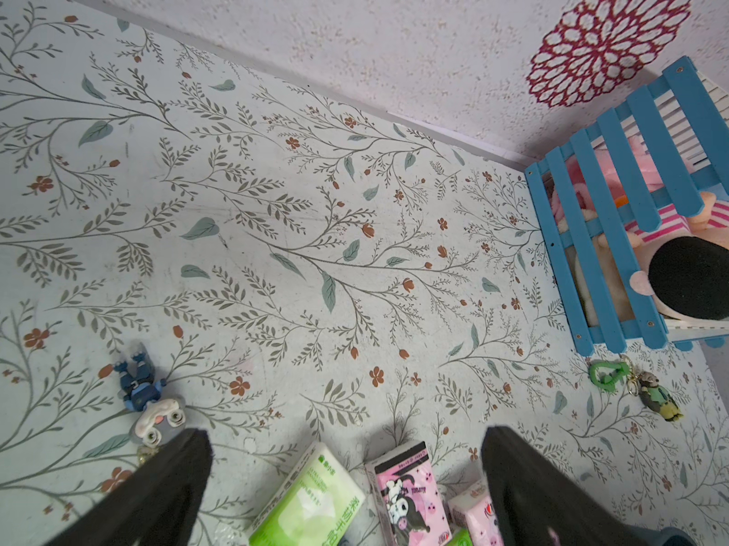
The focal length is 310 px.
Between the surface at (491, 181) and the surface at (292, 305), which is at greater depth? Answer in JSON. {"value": "surface at (491, 181)"}
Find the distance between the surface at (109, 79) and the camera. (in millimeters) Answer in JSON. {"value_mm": 288}
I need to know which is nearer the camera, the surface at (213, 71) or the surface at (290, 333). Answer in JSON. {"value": "surface at (290, 333)"}
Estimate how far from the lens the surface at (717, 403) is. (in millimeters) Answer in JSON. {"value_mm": 570}
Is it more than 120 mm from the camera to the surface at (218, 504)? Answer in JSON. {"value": true}
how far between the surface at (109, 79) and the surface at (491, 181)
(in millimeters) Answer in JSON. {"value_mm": 503}
